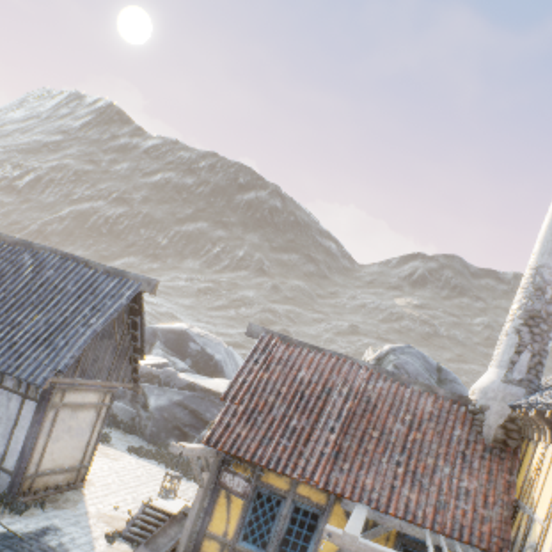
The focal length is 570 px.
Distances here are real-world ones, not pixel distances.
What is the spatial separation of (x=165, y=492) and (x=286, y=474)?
249cm

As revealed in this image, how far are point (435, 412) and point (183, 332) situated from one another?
1036 inches

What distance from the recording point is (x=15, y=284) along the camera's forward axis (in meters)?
14.8

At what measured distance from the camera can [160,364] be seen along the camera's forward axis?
31.6m

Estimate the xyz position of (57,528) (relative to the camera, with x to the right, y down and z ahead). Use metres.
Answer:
(-4.93, 5.75, 12.21)

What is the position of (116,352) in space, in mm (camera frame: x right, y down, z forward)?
(-4398, 2231, 15557)

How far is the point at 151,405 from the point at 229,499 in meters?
14.1

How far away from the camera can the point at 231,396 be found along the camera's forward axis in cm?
1294

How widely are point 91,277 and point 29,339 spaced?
247 centimetres

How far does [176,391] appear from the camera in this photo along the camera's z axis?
2594 cm

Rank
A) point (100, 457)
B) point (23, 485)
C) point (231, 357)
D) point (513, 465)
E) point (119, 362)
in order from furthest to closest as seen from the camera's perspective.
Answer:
point (231, 357) > point (100, 457) > point (119, 362) > point (23, 485) > point (513, 465)

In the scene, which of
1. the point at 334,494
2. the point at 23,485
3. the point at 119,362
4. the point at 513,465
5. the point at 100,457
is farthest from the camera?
the point at 100,457

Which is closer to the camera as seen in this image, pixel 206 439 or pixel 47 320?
pixel 206 439

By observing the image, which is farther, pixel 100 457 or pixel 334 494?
pixel 100 457

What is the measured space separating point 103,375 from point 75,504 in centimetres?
343

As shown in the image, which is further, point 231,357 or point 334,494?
point 231,357

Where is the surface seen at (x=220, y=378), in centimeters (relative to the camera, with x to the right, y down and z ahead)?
(-333, 647, 3374)

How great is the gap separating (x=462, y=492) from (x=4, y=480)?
34.3ft

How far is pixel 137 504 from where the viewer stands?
15.5m

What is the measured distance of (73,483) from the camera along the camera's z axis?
1508cm

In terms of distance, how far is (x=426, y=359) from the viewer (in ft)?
73.9

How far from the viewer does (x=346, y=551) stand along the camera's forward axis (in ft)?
27.8

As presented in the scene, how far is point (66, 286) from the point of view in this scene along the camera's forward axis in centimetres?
1482
